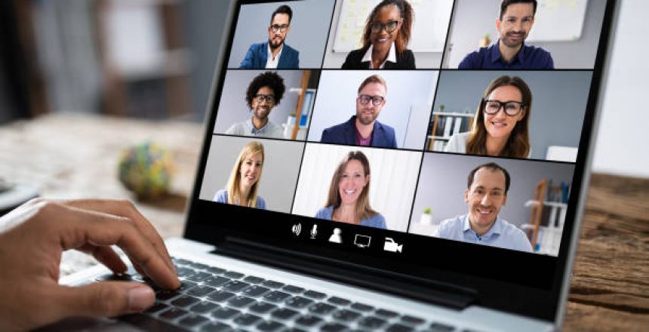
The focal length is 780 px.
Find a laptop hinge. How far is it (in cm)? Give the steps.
Position in the image: (349, 273)
Opposite edges: (219, 244), (473, 300)
Size in pixels = √((473 - 219)² + (300 - 244)²) = 260 px
Physical size ≈ 22.5 cm
Depth = focal length × physical size / size in pixels = 780 × 22.5 / 260 = 67.5 cm
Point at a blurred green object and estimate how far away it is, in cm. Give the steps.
Position in the image: (146, 170)
Opposite edges: (134, 146), (159, 195)
Size in pixels = √((159 - 134)² + (195 - 146)²) = 55 px
Physical size ≈ 7.8 cm
Depth = focal length × physical size / size in pixels = 780 × 7.8 / 55 = 110.6 cm
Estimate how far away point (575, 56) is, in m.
0.64
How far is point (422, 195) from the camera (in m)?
0.66
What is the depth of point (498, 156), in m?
0.64
